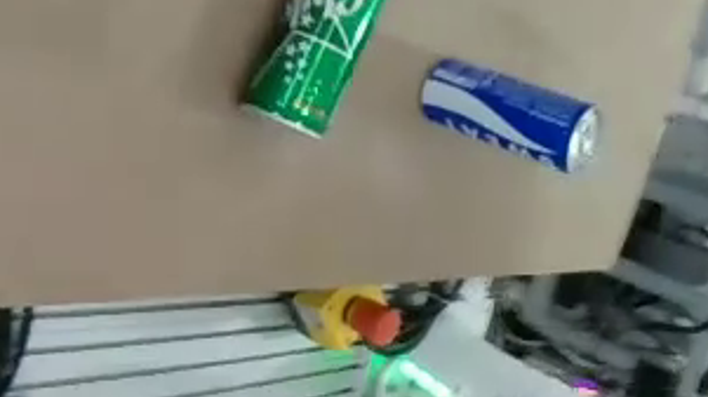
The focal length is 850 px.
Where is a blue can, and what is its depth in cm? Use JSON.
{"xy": [511, 116], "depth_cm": 59.5}
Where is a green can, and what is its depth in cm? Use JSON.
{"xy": [328, 24], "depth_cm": 47.1}
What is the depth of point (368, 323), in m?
0.794
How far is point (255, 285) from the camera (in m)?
0.560
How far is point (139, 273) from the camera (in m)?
0.475
